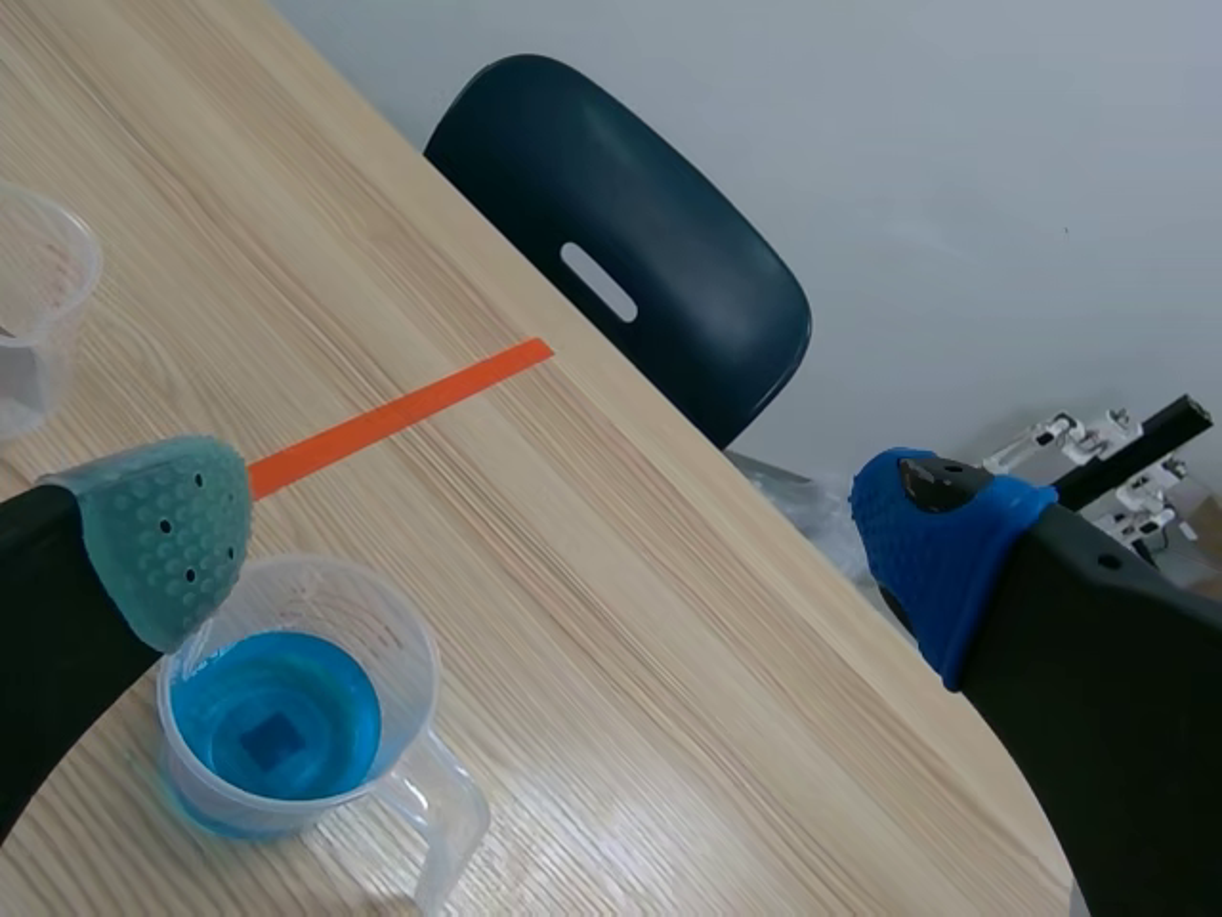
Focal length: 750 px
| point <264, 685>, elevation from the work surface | 17 millimeters |
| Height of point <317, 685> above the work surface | 21 millimeters |
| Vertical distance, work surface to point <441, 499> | 0 millimeters |
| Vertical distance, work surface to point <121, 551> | 258 millimeters |
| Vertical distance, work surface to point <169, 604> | 249 millimeters |
